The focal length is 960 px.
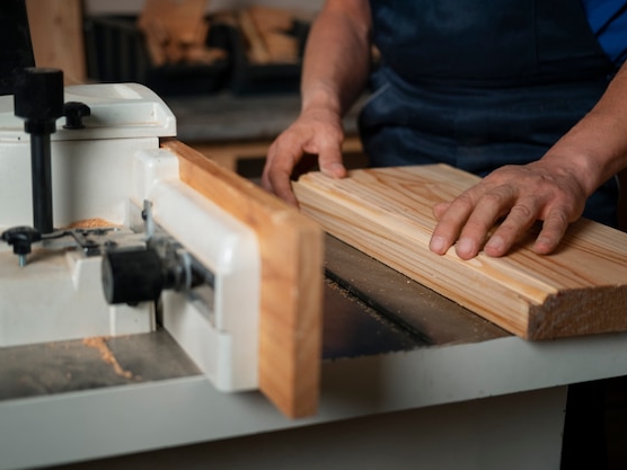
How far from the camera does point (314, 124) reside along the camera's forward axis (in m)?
1.55

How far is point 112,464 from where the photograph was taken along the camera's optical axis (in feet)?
3.05

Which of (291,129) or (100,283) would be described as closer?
(100,283)

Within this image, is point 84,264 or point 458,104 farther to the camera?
point 458,104

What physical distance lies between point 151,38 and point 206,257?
2.14m

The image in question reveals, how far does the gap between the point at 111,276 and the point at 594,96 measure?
100 centimetres

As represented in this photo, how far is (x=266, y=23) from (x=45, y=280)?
2185 mm

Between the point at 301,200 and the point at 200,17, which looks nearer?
the point at 301,200

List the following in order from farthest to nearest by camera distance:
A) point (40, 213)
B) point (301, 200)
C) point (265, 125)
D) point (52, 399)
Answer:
point (265, 125)
point (301, 200)
point (40, 213)
point (52, 399)

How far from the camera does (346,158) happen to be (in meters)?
2.75

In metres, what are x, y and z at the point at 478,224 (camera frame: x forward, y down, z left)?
(1.09, -0.01, -0.19)

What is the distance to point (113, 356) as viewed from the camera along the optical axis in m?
0.91

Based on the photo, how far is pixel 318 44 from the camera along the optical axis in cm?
184

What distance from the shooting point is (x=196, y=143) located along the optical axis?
2.50 m

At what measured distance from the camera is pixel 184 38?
2891 mm

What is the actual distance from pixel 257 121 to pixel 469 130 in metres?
1.03

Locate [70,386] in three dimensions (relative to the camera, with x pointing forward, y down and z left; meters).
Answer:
(0.84, 0.13, 0.21)

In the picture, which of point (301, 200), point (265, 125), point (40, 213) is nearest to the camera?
point (40, 213)

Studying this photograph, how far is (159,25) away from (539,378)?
2.15 m

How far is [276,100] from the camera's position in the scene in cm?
282

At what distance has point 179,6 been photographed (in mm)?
2961

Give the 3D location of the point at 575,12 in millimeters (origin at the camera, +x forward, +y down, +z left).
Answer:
(1529, -352, -416)

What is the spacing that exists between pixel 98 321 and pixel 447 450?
41 centimetres
